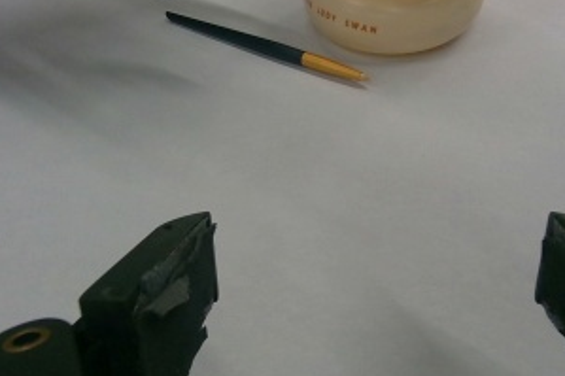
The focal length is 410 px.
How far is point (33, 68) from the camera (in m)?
0.240
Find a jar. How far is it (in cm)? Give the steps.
Position in the image: (392, 23)
Endpoints: (312, 22), (469, 22)
Size in the image = 469 - 312 = 157 px
Actual size ≈ 8.4 cm
Depth = focal length · actual size / size in the image = 410 · 8.4 / 157 = 21.9 cm
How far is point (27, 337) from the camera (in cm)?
6.3
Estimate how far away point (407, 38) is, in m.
0.210
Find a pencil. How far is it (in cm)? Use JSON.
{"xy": [254, 42], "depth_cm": 23.5}
